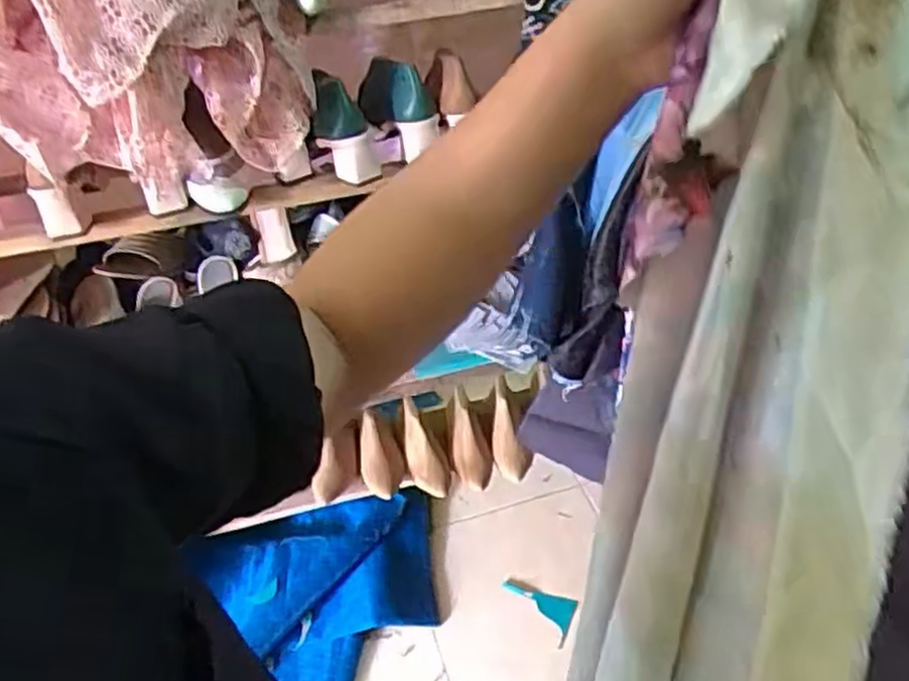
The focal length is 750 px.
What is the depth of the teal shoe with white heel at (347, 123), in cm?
94.5
